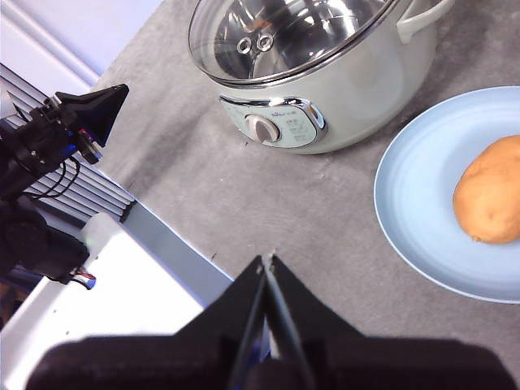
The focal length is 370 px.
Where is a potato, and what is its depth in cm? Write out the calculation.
Pixel: (489, 202)
Edge pixels: (486, 148), (486, 242)
Span in the image = 242 - 148 = 94 px
Physical span ≈ 7.6 cm
Depth = focal length · physical span / span in the image = 370 · 7.6 / 94 = 29.9 cm
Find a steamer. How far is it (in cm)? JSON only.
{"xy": [325, 90], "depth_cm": 32.8}
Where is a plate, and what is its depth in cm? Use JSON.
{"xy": [414, 211], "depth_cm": 34.9}
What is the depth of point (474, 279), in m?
0.300
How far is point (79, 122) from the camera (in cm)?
43.2
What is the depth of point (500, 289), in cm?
28.6
